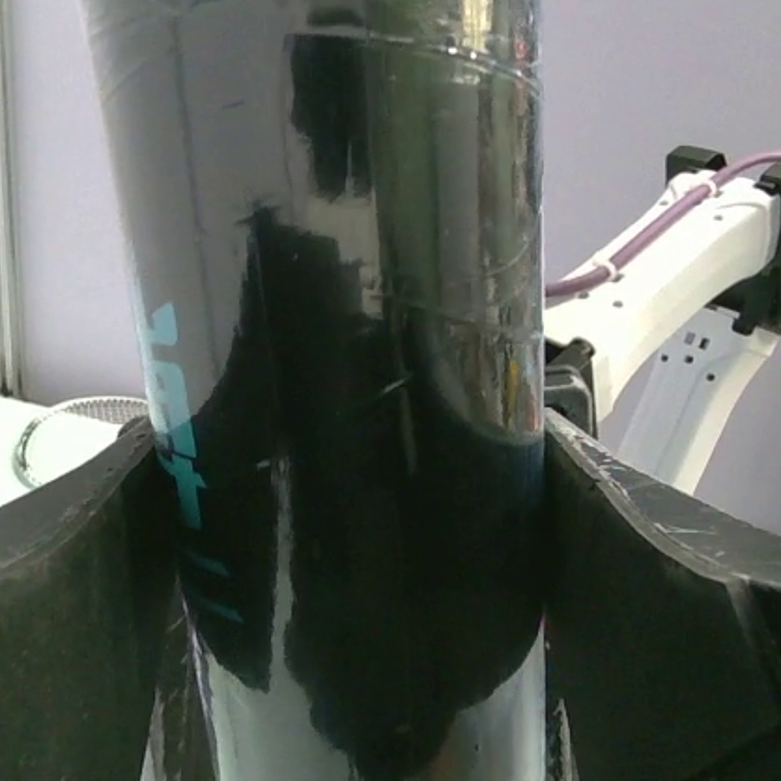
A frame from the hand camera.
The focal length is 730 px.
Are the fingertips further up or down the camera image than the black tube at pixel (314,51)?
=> Down.
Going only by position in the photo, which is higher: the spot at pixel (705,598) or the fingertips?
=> The fingertips.
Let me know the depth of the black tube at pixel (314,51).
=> Roughly 8 centimetres.
